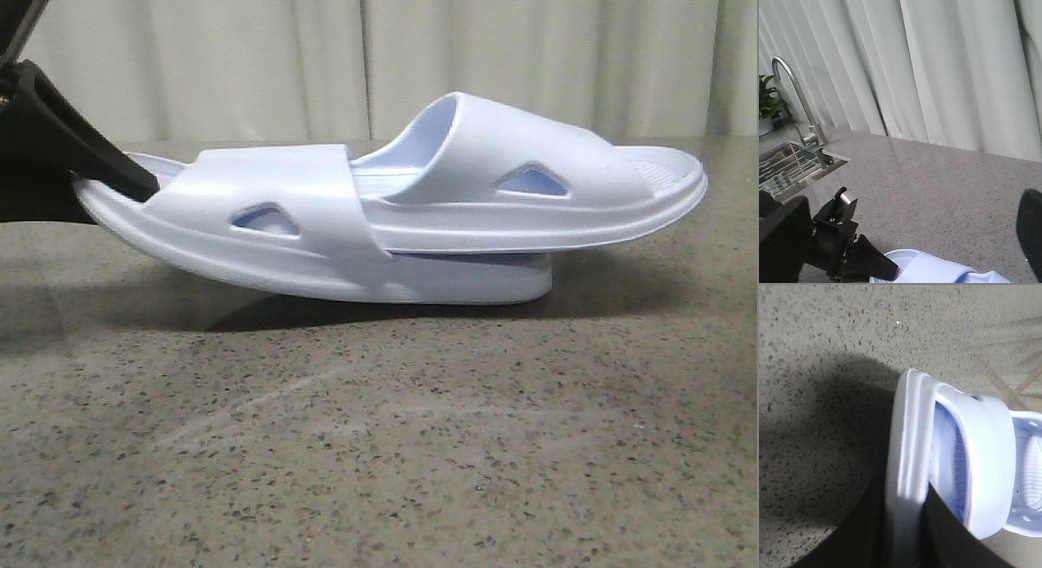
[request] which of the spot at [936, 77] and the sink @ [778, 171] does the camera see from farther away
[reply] sink @ [778, 171]
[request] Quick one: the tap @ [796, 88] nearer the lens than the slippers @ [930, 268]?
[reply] no
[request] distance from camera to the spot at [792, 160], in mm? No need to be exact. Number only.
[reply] 1281
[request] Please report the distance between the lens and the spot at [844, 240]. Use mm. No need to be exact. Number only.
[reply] 397
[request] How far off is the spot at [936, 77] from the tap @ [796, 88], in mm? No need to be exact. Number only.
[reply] 609
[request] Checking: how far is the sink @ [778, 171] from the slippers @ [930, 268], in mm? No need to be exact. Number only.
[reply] 975
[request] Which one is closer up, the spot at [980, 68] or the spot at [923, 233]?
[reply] spot at [923, 233]
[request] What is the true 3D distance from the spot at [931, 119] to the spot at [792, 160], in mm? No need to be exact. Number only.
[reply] 713
